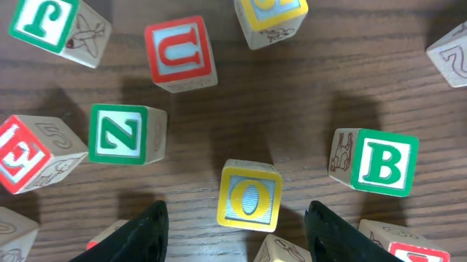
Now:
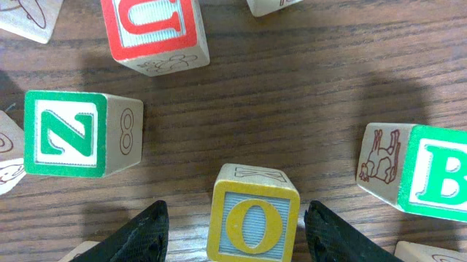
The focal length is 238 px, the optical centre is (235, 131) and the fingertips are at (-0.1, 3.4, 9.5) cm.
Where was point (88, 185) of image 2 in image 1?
[122, 176]
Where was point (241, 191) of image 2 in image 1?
[241, 174]
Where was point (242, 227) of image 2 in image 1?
[241, 200]
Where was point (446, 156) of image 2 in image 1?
[382, 150]
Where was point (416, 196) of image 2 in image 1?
[362, 178]
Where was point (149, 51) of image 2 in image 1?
[178, 77]
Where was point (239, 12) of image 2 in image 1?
[240, 46]
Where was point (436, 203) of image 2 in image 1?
[377, 183]
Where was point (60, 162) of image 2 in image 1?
[114, 154]
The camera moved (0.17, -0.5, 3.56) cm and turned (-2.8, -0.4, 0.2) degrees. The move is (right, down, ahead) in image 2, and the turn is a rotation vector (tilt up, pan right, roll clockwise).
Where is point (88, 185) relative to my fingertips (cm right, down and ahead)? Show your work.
Same point in image 1: (122, 176)
Lens distortion: small
Corrected for the turn = (122, 176) rotated by (2.8, 0.4, -0.2) degrees = (125, 164)
Parallax in x = 125 - 88 = 37 px
Pixels from centre = 125 - 235 = -110 px
Depth = (focal length * move right - pixels from centre * move ahead) / parallax = (238 * 0.17 - (-110) * 3.56) / 37 = (40.46 - (-391.6)) / 37 = 432.06 / 37 = 11.7 cm
Right of the camera = (x - centre x) * depth / focal length = (88 - 235) * 11.7 / 238 = -7.2 cm
Down from the camera = (y - centre y) * depth / focal length = (185 - 131) * 11.7 / 238 = 2.7 cm
Offset = (right, down, depth) - fingertips = (-7.2, 2.7, 11.7) - (-0.1, 3.4, 9.5) = (-7.1, -0.7, 2.2) cm
Between the fingers? no
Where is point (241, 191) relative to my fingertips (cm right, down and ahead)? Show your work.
Same point in image 1: (241, 174)
Lens distortion: small
Corrected for the turn = (241, 174) rotated by (2.8, 0.4, -0.2) degrees = (243, 162)
Parallax in y = 162 - 191 = -29 px
Pixels from centre = 162 - 131 = 31 px
Depth = (focal length * move down - pixels from centre * move ahead) / parallax = (238 * (-0.5) - 31 * 3.56) / (-29) = (-119 - 110.36) / (-29) = -229.36 / (-29) = 7.9 cm
Right of the camera = (x - centre x) * depth / focal length = (241 - 235) * 7.9 / 238 = 0.2 cm
Down from the camera = (y - centre y) * depth / focal length = (191 - 131) * 7.9 / 238 = 2.0 cm
Offset = (right, down, depth) - fingertips = (0.2, 2.0, 7.9) - (-0.1, 3.4, 9.5) = (0.3, -1.4, -1.6) cm
Between the fingers? no
